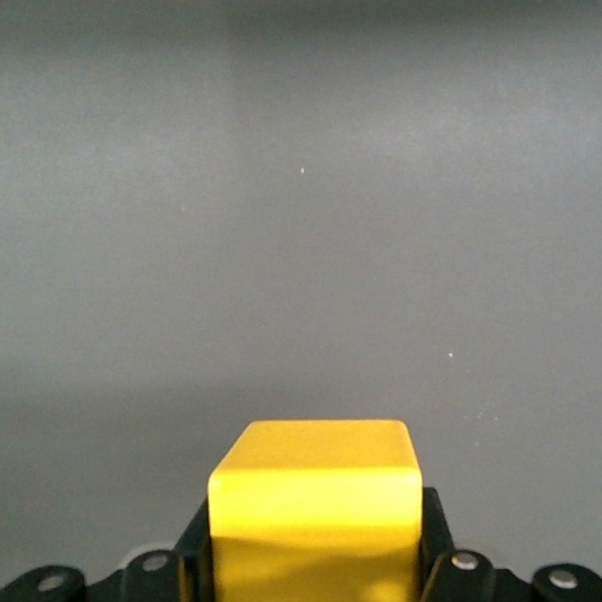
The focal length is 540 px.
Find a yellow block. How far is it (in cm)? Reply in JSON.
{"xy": [314, 532], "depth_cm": 12.0}
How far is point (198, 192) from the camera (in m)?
0.518
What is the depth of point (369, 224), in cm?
52.4
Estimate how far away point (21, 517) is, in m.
0.593
